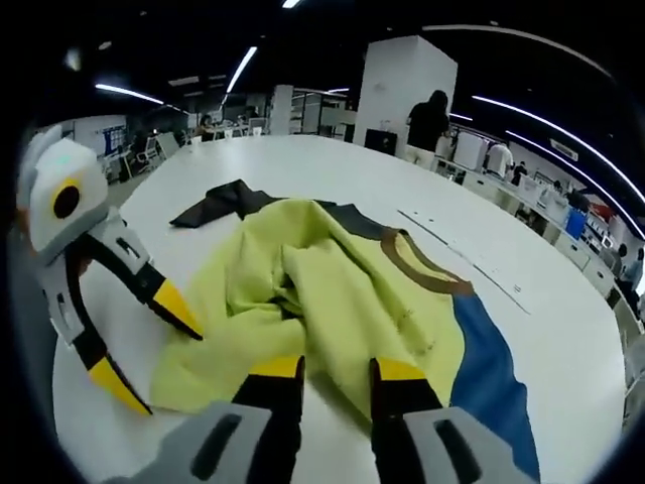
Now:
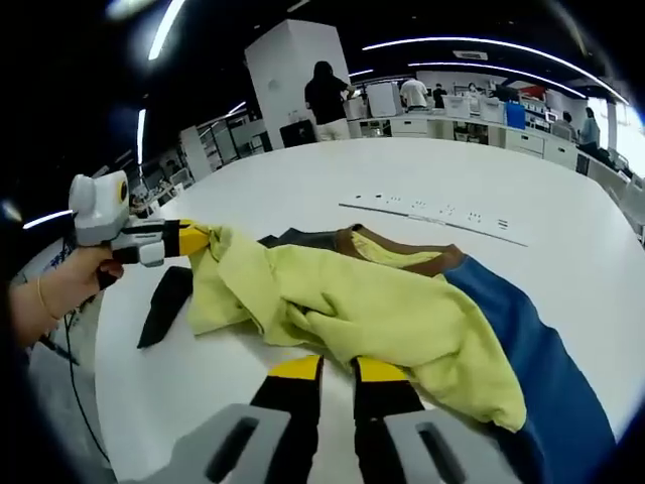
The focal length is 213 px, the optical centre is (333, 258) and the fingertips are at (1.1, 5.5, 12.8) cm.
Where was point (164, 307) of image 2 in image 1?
[216, 203]
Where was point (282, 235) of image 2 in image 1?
[342, 206]
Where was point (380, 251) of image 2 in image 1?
[411, 256]
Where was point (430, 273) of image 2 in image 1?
[442, 290]
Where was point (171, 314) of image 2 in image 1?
[219, 213]
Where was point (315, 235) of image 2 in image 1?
[368, 220]
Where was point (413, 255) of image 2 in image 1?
[434, 272]
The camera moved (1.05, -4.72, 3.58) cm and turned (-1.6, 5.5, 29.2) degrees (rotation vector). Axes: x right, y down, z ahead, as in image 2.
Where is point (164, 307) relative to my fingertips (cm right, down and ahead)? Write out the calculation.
In image 1: (216, 203)
Lens distortion: too large to triangulate
Depth ≈ 22.2 cm
Right of the camera ≈ -23.5 cm
Down from the camera ≈ 6.7 cm
From the fingertips = (right, down, depth) − fingertips = (-23.5, 6.7, 22.2) − (1.1, 5.5, 12.8) = (-24.6, 1.2, 9.4) cm
Would closing now pinch that exact spot? no
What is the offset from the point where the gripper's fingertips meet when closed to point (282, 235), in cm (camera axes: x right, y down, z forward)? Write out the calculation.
In image 1: (342, 206)
Lens distortion: small
Corrected for the turn = (342, 206) rotated by (1.6, -5.5, -29.2) degrees = (294, 207)
Disparity in y = 207 − 235 = -28 px
Pixels from centre = 207 − 258 = -51 px
Depth = (focal length × move down − pixels from centre × move ahead) ÷ disparity = (213 × (-4.72) − (-51) × 3.58) ÷ (-28) = (-1005.36 − (-182.58)) ÷ (-28) = -822.78 ÷ (-28) = 29.4 cm
Right of the camera ≈ -7.2 cm
Down from the camera ≈ -3.3 cm
From the fingertips = (right, down, depth) − fingertips = (-7.2, -3.3, 29.4) − (1.1, 5.5, 12.8) = (-8.3, -8.8, 16.6) cm
Would closing now pinch that exact spot? no
